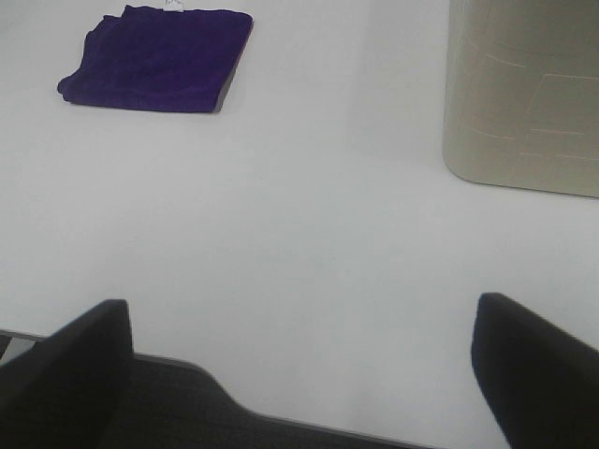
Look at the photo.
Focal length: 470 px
Say how the jaws should travel, in their own frame, to arrive at the dark textured strip @ (x=169, y=412).
[1] right 8.6 centimetres, down 17.5 centimetres, forward 15.4 centimetres [2] left 8.6 centimetres, up 17.5 centimetres, forward 15.4 centimetres [3] right 8.6 centimetres, up 17.5 centimetres, forward 15.4 centimetres [4] left 8.6 centimetres, down 17.5 centimetres, forward 15.4 centimetres

4

